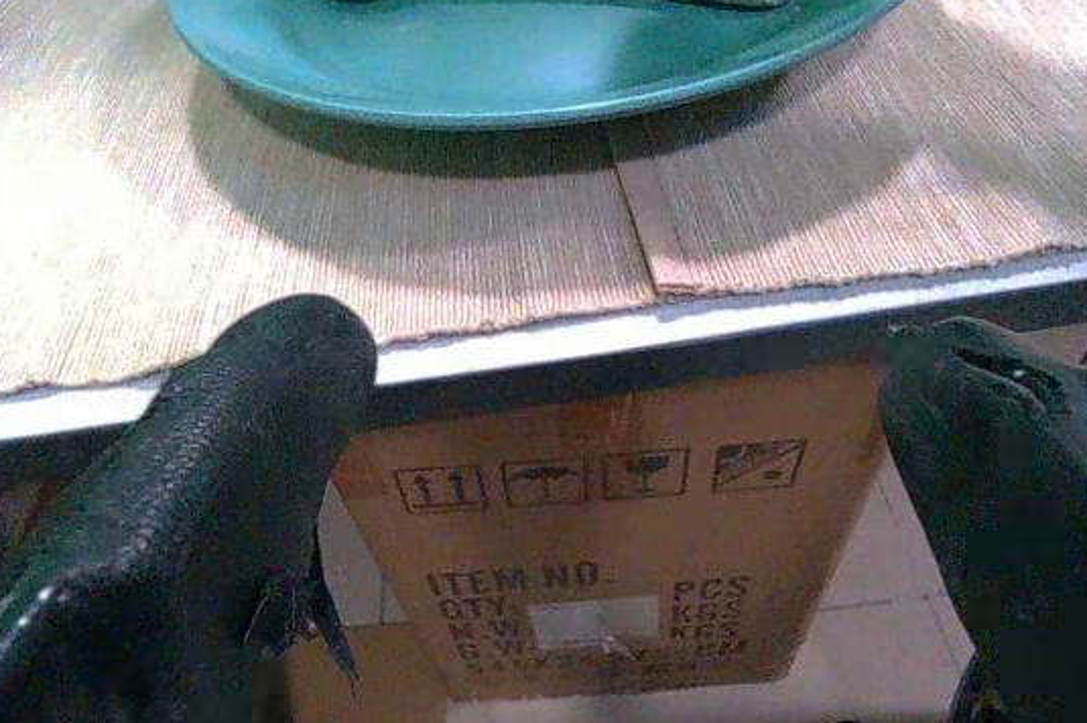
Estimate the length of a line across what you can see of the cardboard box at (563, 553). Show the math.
Physical size ≈ 30.7 cm
Opposite edges: (389, 576), (857, 515)
Size in pixels = sqrt((857 - 389)^2 + (576 - 515)^2) = 472 px
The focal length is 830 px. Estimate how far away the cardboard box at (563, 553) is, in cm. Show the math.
Distance = focal length * physical size / size in pixels = 830 * 30.7 / 472 = 54.0 cm
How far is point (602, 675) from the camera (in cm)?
76.6
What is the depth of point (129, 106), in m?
0.257
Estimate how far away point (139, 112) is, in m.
0.254
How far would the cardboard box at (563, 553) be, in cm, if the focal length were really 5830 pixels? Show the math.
Distance = focal length * physical size / size in pixels = 5830 * 30.7 / 472 = 379.2 cm
